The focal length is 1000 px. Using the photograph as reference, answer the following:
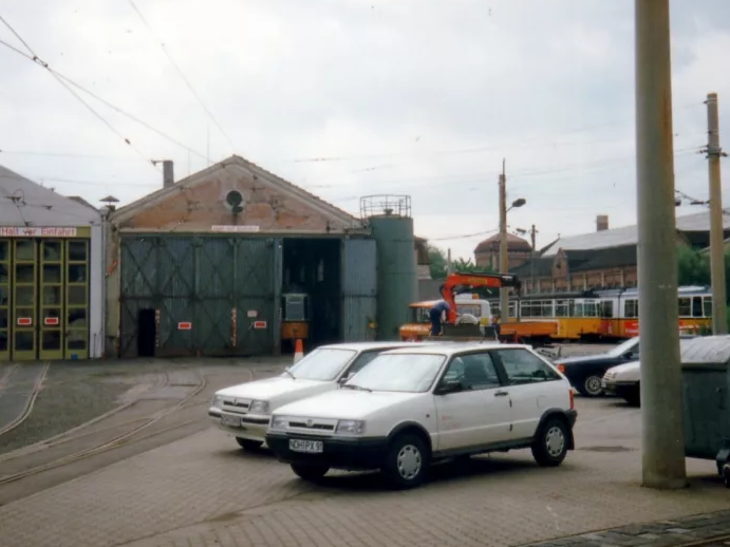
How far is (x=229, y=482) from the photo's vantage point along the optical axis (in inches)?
466

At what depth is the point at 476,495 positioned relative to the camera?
10.4 meters

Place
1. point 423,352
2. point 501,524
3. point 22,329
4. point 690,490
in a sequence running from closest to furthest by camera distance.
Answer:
point 501,524, point 690,490, point 423,352, point 22,329

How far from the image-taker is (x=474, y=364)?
1230 centimetres

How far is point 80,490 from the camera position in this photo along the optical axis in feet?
36.5

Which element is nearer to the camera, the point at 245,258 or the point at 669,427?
the point at 669,427

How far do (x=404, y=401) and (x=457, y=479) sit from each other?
1223mm

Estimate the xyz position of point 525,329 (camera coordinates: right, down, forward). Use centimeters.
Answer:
(701, 247, 4412)

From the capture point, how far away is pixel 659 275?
10456mm

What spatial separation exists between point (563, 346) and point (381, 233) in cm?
1032

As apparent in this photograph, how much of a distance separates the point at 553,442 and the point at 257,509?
14.8 ft

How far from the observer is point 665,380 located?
10.4 metres

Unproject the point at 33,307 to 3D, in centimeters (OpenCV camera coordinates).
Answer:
(-1378, 143, 4101)

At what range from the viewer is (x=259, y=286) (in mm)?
44309

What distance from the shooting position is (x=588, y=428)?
17500 mm

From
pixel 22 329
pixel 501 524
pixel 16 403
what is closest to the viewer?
pixel 501 524

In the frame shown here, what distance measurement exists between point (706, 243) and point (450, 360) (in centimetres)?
6641

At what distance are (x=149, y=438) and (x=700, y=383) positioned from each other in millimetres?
9355

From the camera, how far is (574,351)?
42.5m

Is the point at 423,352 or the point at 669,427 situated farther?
the point at 423,352

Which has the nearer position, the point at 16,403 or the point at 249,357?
the point at 16,403

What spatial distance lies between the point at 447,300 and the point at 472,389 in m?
20.8

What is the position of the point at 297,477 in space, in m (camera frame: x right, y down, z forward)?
(-0.82, 2.46, 12.04)
